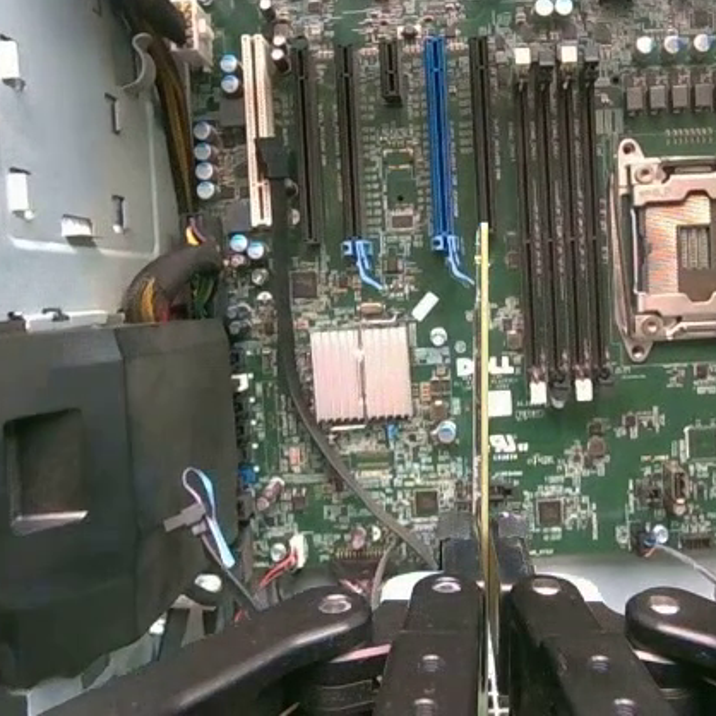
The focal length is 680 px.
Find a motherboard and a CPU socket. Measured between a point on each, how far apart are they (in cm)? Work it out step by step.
Motherboard: at (593, 98), depth ~ 30.8 cm
CPU socket: at (692, 218), depth ~ 31.1 cm
Offset across the image ~ 7.2 cm
Depth offset = 31.1 - 30.8 = 0.3 cm
Total distance = sqrt(offset across the image**2 + depth offset**2) = sqrt(7.2**2 + 0.3**2) = 7.2 cm
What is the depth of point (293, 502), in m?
0.321
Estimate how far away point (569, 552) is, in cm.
32.2
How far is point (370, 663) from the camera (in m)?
0.096
